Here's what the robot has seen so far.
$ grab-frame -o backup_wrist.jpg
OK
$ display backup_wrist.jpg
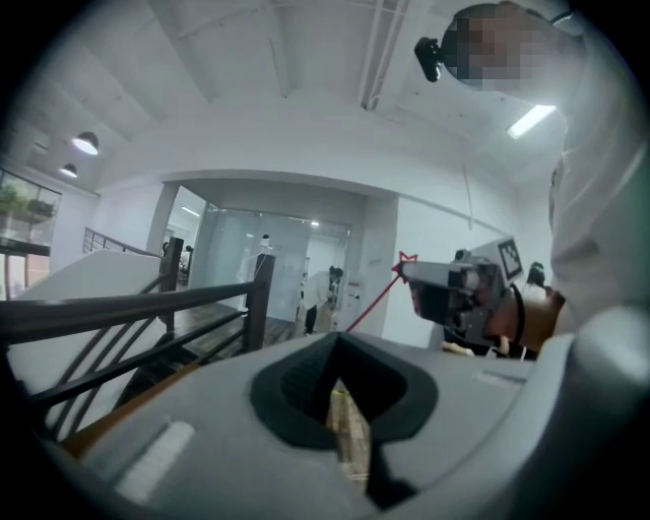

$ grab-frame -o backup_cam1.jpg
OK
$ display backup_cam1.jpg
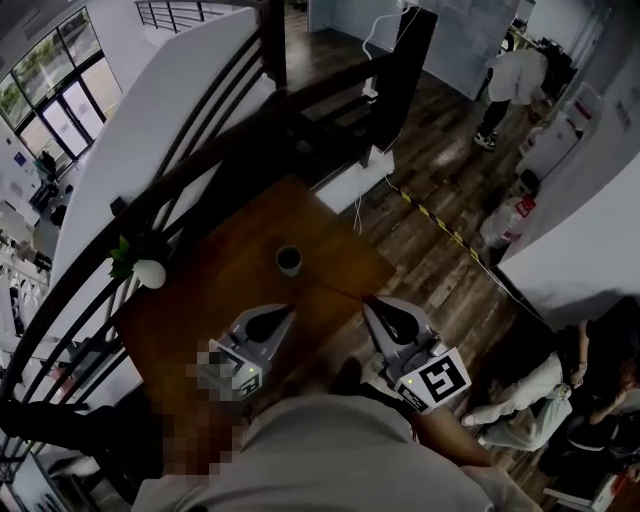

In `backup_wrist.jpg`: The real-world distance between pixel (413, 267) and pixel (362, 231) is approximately three hundred sixty-nine centimetres.
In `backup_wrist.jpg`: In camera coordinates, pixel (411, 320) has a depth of one hundred fifty-four centimetres.
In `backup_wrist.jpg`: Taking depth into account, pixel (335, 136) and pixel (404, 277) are two hundred nine centimetres apart.
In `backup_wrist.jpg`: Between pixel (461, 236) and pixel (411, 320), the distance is one hundred twenty-seven centimetres.
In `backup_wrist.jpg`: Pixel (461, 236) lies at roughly one hundred sixty-three centimetres from the camera.
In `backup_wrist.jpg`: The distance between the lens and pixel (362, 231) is three hundred seventy-six centimetres.
